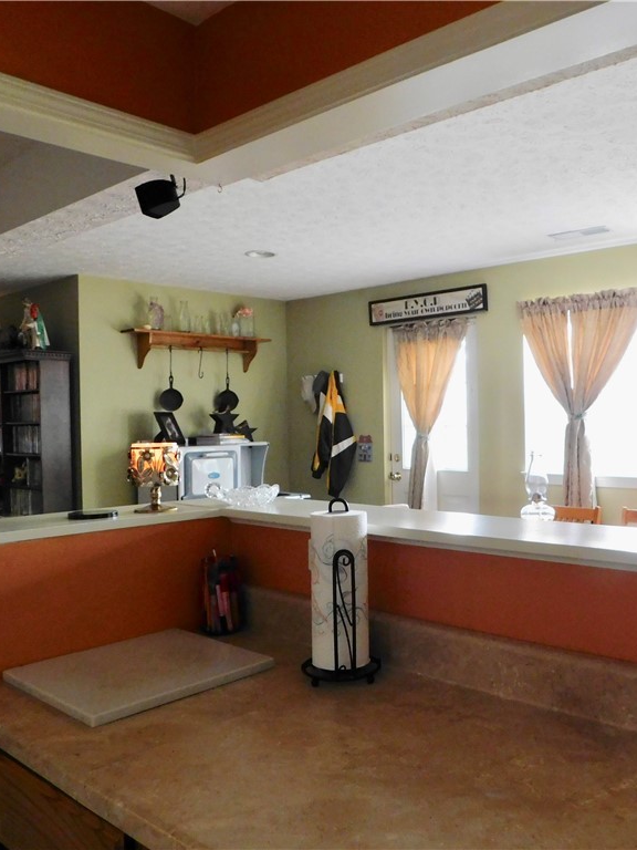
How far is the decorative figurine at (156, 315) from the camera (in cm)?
565.1
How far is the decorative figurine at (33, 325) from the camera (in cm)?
539.4
